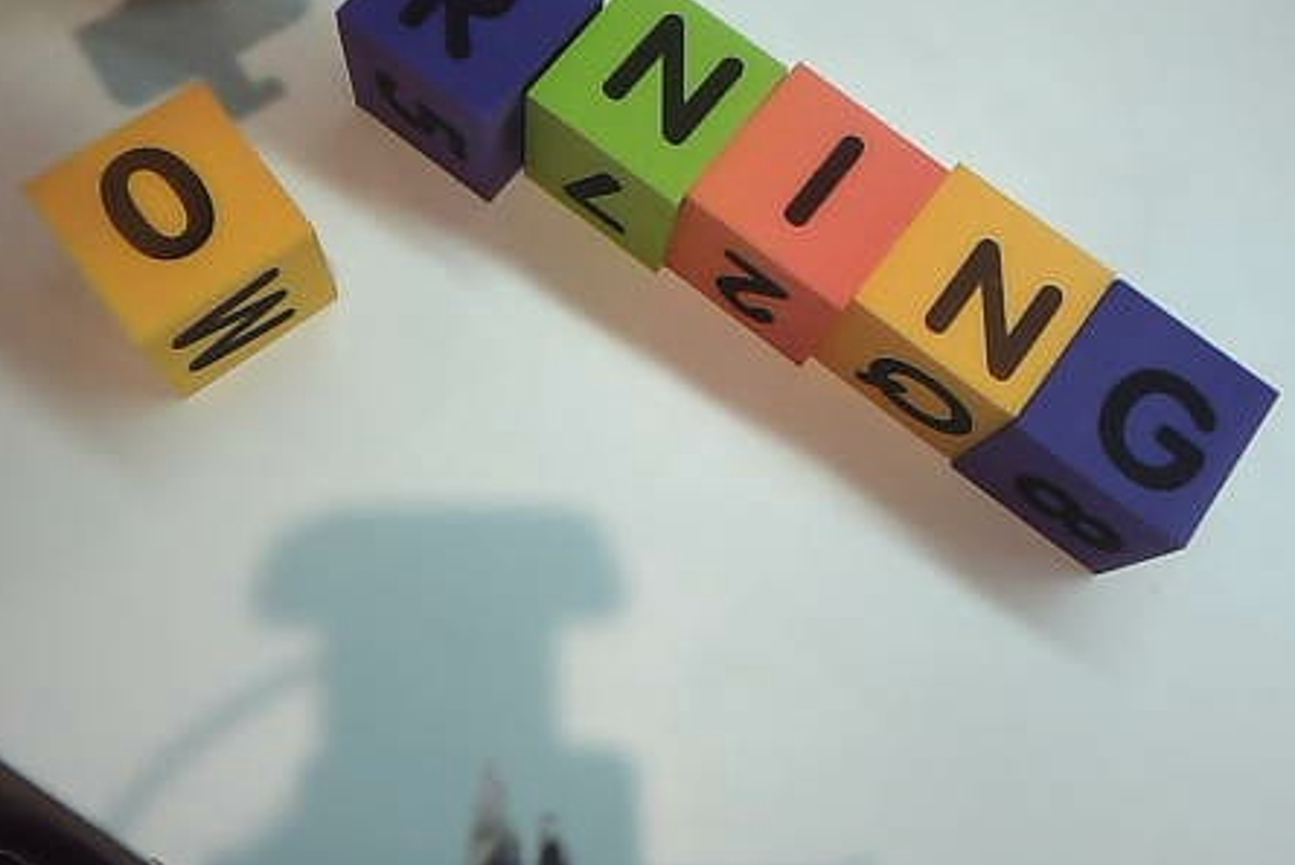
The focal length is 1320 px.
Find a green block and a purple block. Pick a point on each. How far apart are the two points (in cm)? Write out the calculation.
Green block: at (662, 83), depth ≈ 33.1 cm
Purple block: at (472, 10), depth ≈ 33.7 cm
Difference across the image ≈ 5.2 cm
Depth difference = 33.7 - 33.1 = 0.6 cm
Distance = sqrt(difference across the image^2 + depth difference^2) = sqrt(5.2^2 + 0.6^2) = 5.2 cm
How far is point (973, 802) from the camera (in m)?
0.35
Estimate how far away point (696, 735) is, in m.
0.35
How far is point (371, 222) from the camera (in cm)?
37.8
